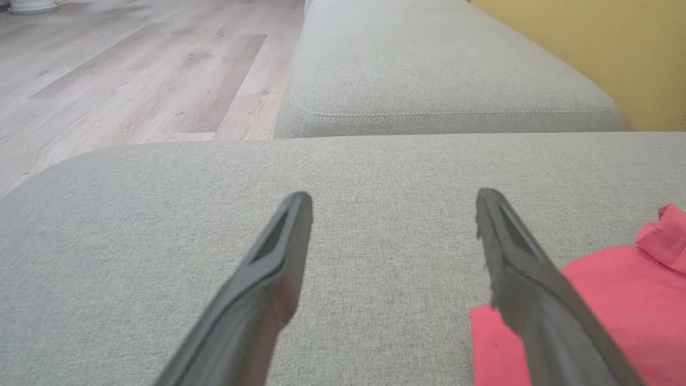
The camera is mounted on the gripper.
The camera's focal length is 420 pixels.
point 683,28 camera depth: 21 in
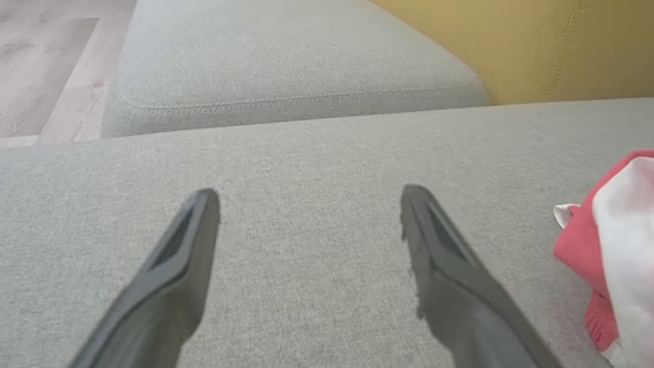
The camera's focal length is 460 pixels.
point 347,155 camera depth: 15 in
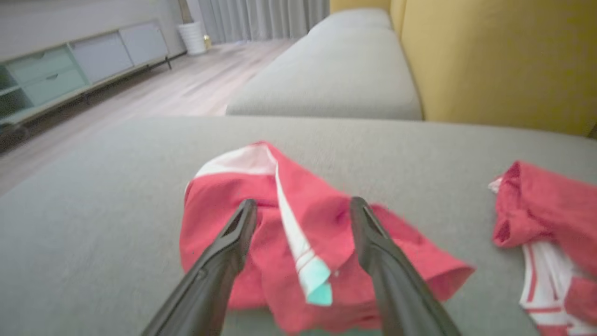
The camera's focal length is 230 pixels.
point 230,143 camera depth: 16 in
